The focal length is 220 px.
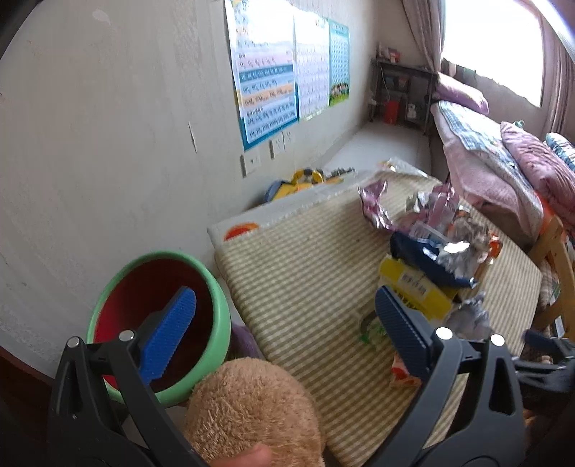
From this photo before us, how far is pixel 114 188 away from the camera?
391mm

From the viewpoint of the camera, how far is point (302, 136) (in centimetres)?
105.6

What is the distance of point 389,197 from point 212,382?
444 millimetres

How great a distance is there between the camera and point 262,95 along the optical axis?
27.79 inches

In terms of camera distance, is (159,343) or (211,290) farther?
(211,290)

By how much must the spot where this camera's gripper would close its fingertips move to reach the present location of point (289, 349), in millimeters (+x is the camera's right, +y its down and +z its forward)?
(5, 113, 102)

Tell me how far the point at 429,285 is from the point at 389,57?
2703mm

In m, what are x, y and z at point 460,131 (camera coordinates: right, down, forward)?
(0.848, -0.453, 0.748)

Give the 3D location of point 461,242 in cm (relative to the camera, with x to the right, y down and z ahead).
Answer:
(21.0, 2.1, 20.2)

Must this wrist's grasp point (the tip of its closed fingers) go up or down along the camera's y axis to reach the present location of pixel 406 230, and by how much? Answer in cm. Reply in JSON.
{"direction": "up", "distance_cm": 2.6}

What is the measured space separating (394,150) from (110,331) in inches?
78.16

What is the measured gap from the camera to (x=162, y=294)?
0.34 m

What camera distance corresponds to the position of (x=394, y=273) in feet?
0.81

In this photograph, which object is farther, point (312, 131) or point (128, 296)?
point (312, 131)

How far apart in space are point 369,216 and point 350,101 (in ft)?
5.09

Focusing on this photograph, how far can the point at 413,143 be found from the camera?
1.74 metres

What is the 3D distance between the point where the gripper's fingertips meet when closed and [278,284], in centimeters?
17.9

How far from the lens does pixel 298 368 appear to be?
215 mm

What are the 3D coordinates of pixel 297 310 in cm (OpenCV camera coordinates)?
(1.5, 11.1, 27.2)

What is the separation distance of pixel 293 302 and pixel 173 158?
47.5cm

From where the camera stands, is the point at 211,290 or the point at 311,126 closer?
the point at 211,290

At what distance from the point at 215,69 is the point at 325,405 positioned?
2.484 feet

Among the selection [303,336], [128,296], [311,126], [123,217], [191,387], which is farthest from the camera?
[311,126]

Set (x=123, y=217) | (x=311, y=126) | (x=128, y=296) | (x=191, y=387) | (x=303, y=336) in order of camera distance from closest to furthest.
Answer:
(x=191, y=387) → (x=303, y=336) → (x=128, y=296) → (x=123, y=217) → (x=311, y=126)

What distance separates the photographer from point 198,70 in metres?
0.45

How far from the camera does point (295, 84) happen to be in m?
0.85

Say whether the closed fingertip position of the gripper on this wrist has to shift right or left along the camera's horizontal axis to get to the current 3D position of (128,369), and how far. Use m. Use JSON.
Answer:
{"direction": "left", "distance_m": 0.051}
